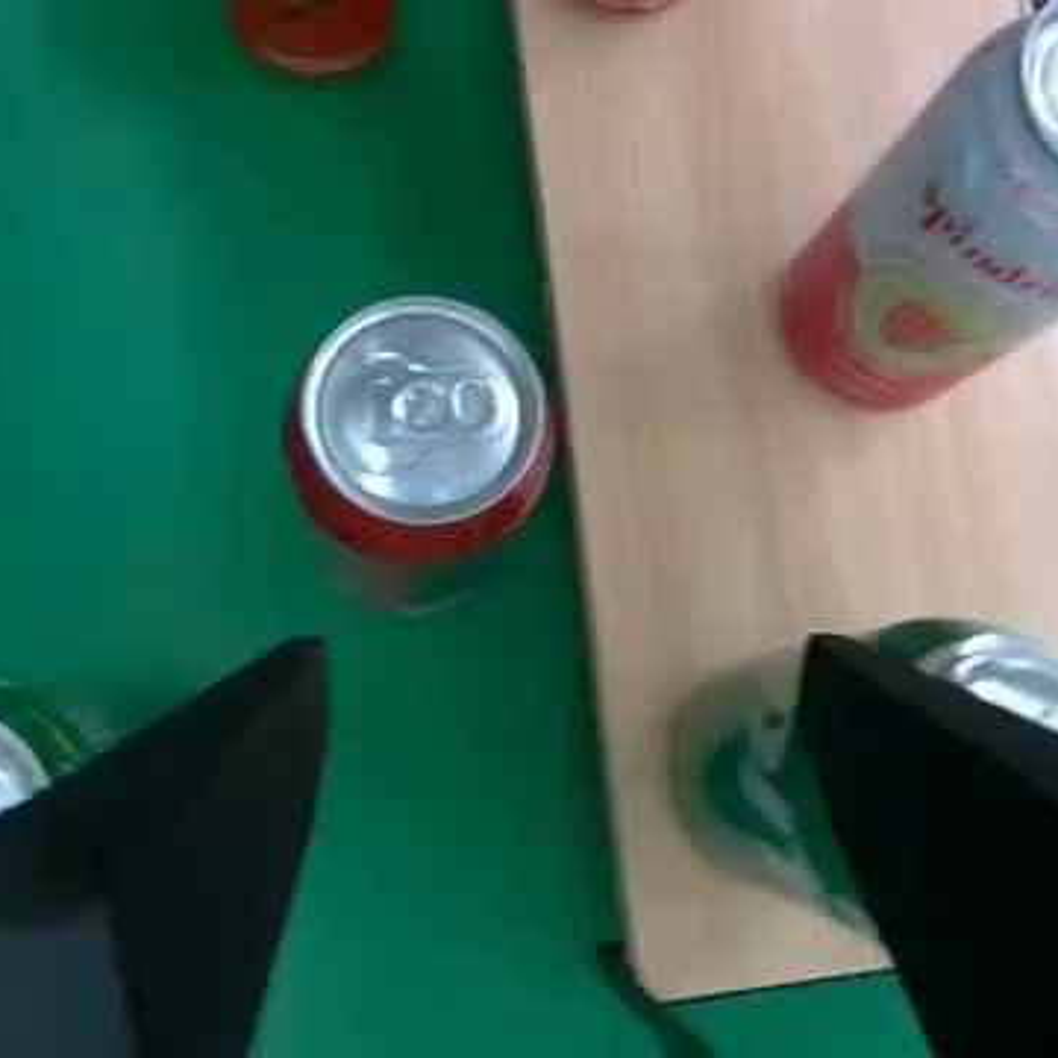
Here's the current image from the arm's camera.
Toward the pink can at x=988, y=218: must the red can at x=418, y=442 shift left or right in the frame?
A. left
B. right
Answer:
B
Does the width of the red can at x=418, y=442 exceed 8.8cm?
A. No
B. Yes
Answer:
A
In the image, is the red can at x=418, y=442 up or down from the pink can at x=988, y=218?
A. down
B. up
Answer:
A
